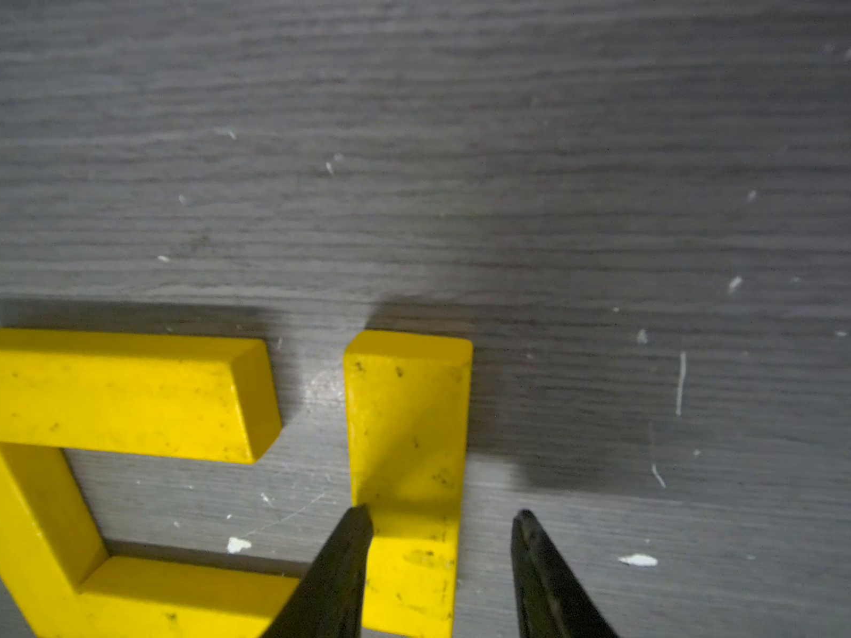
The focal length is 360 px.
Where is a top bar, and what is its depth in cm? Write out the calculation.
Pixel: (119, 393)
Endpoints: (116, 452), (121, 333)
Apparent size = sqrt((121 - 116)^2 + (452 - 333)^2) = 119 px
Real size: about 3.2 cm
Depth = focal length * real size / apparent size = 360 * 3.2 / 119 = 9.7 cm
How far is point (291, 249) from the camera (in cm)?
8.8
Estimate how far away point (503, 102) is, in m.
0.072
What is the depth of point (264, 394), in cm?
9.8
